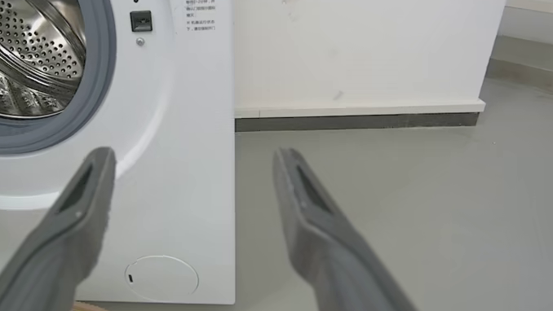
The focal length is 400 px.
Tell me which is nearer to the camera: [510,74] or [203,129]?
[203,129]

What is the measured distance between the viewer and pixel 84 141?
0.474m

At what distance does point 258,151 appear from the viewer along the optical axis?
108.8 centimetres

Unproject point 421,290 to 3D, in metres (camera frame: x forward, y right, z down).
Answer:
(0.754, 0.236, 0.227)

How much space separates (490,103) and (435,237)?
0.665 meters

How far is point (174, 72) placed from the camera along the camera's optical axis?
422 millimetres

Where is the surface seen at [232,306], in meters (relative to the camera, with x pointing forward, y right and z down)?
(0.688, -0.077, 0.254)

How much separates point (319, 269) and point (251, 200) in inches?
32.93

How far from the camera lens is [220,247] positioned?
57.8 centimetres

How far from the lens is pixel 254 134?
1161mm

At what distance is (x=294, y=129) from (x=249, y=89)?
0.596ft

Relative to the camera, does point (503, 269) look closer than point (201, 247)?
No

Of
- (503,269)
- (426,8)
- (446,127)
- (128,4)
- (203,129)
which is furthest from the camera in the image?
(446,127)

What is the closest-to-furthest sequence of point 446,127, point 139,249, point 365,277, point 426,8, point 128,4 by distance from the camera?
point 365,277 < point 128,4 < point 139,249 < point 426,8 < point 446,127

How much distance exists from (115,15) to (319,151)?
0.767 meters

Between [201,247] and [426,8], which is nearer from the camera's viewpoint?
[201,247]

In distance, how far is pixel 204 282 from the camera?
0.619 metres

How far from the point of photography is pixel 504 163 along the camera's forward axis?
1094 mm

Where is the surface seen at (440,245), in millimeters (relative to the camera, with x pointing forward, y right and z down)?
(849, 300, 169)

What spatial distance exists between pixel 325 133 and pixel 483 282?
21.14 inches

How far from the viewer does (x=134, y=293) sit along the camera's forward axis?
619 millimetres

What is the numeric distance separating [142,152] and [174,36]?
0.502 feet

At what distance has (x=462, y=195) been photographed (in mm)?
977
